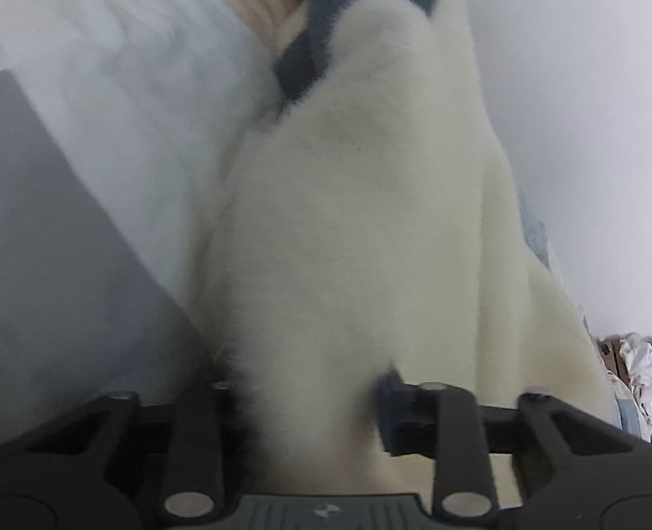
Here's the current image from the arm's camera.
**The surface at (453,477): more than 50 mm from the lens or not?**
yes

**What depth would a depth sensor at the camera report for the surface at (651,462)?**
61 mm

**Work out how far the surface at (253,300) is from the camera's viewpoint.**
121 mm

**From the camera's point of view, which is nearer: the surface at (289,229) or the surface at (597,183)?**
the surface at (289,229)

**please estimate depth for the surface at (60,23)**
146 mm

**From this vantage point, how far off is the surface at (15,240)?**
114 mm

**Between the surface at (289,229) and the surface at (651,462), what's the distance?**
103 mm

**The surface at (15,240) from the surface at (453,477), distance?**
124 mm

